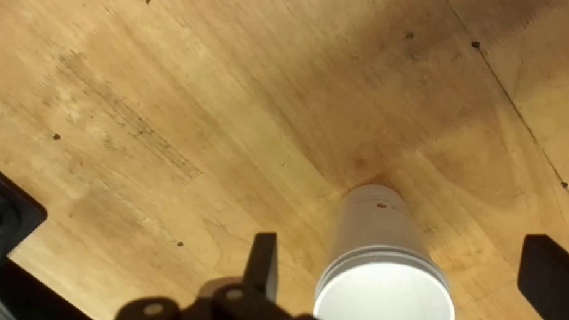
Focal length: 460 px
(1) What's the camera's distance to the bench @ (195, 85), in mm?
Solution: 360 mm
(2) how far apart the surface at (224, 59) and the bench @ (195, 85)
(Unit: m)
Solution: 0.032 m
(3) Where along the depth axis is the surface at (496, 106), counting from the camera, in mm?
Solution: 339 mm
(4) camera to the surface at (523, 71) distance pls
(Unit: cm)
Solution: 32.5 cm
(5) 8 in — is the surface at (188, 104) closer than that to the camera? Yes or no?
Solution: No
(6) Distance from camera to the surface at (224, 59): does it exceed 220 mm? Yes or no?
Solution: Yes
